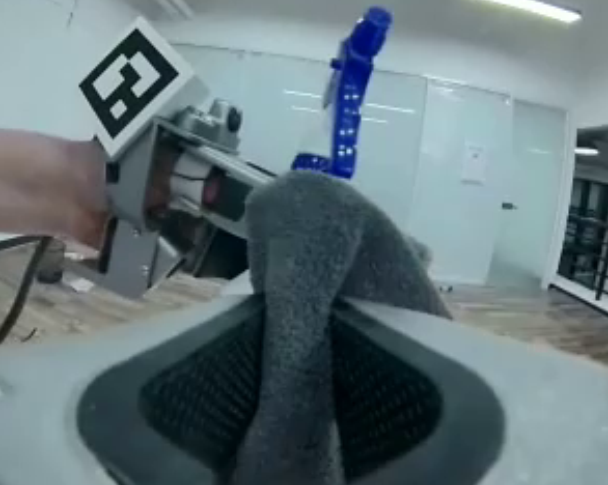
(1) how far away is the point at x=102, y=36 from the camera in this shot
Solution: 233 cm
(2) distance from camera to the point at x=430, y=144?
Solution: 329 cm
(3) The point at x=237, y=226 — depth?
Solution: 17 cm
